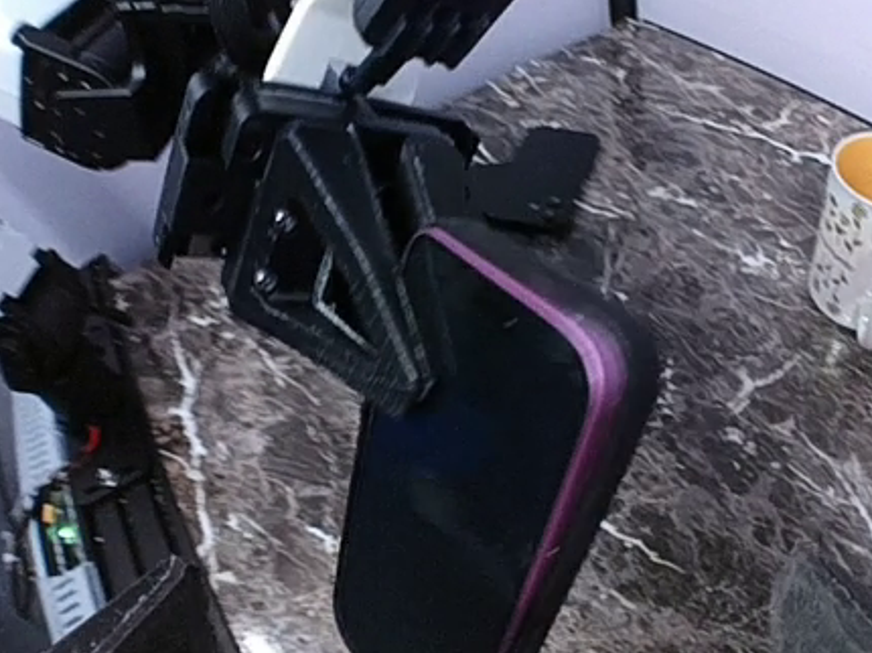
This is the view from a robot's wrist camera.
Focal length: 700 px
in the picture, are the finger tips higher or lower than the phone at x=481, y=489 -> In the picture, the finger tips appear lower than the phone at x=481, y=489.
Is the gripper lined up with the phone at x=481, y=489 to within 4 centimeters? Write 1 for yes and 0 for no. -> 1
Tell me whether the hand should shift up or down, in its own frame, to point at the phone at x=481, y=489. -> Move down.
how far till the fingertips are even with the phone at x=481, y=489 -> Estimated 4.6 centimeters.
